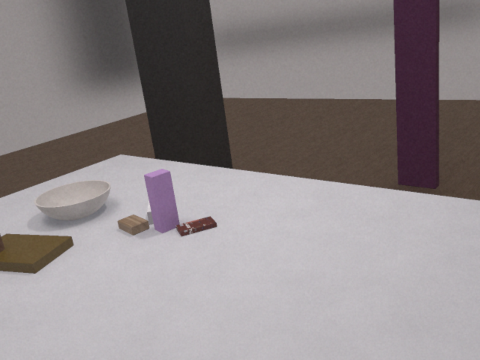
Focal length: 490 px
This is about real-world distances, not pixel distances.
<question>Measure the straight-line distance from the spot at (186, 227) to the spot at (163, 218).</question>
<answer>3.7 cm</answer>
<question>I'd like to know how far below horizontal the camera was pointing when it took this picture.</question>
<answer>19°</answer>
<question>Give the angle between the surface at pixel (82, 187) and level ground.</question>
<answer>65°</answer>
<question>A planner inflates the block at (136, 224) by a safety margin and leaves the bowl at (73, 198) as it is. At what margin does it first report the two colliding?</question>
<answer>7.3 cm</answer>
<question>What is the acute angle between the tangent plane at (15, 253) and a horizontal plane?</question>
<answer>0°</answer>
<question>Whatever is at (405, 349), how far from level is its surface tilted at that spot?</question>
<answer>0°</answer>
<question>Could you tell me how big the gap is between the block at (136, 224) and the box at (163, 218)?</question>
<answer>1.1 cm</answer>
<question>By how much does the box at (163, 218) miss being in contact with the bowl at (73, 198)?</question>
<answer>12.7 cm</answer>
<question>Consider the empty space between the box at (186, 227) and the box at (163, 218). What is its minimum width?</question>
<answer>0.6 cm</answer>
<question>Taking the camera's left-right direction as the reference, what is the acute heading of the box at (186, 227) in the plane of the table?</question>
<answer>21°</answer>
